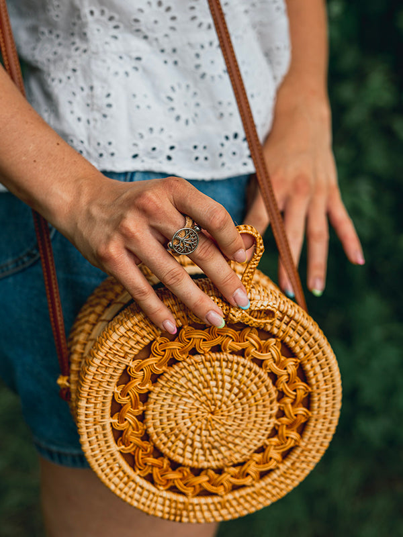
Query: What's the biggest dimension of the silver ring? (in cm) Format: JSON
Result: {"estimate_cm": 2.5}
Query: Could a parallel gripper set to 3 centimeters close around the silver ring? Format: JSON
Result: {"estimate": true}
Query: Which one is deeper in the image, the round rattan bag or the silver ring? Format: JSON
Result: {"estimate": "round rattan bag"}
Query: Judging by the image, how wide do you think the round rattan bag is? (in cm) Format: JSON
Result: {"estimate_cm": 20.8}
